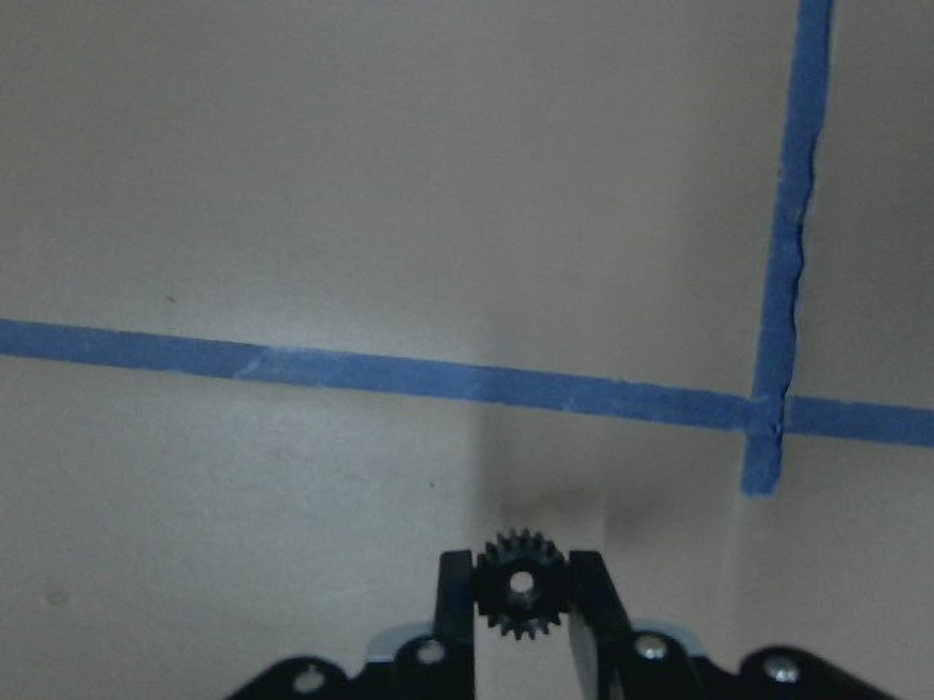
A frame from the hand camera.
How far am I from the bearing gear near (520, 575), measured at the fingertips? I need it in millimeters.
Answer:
4 millimeters.
